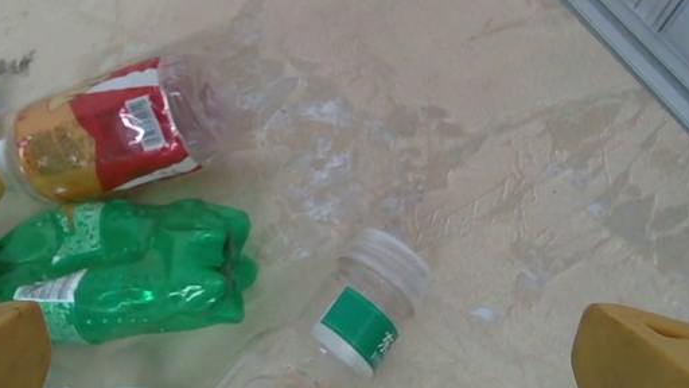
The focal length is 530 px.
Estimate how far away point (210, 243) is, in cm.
23.0
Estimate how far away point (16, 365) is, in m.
0.09
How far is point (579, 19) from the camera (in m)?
0.30
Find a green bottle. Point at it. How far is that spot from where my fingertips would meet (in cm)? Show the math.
Where the fingertips would meet: pixel (310, 328), depth ≈ 9.4 cm
Green bottle: pixel (116, 268), depth ≈ 23.3 cm
Ahead = object depth − fingertip depth = 23.3 − 9.4 = 13.9 cm
Right of the fingertips ≈ -8.5 cm
Down from the fingertips ≈ 2.4 cm
Straight-line distance = √(ahead² + right² + down²) = √(13.9² + (-8.5)² + 2.4²) = 16.5 cm
